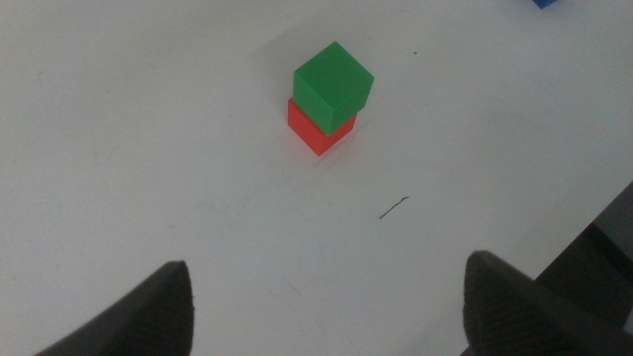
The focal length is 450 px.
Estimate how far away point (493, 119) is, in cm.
48.4
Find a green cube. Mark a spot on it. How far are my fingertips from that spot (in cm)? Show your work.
Where the fingertips would meet: pixel (335, 287), depth ~ 11.9 cm
Green cube: pixel (332, 79), depth ~ 35.8 cm
Ahead = object depth - fingertip depth = 35.8 - 11.9 = 23.9 cm
Right of the fingertips ~ 0.5 cm
Down from the fingertips ~ -10.9 cm
Straight-line distance = sqrt(ahead**2 + right**2 + down**2) = sqrt(23.9**2 + 0.5**2 + (-10.9)**2) = 26.3 cm
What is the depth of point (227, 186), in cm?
44.1
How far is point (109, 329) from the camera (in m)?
0.083
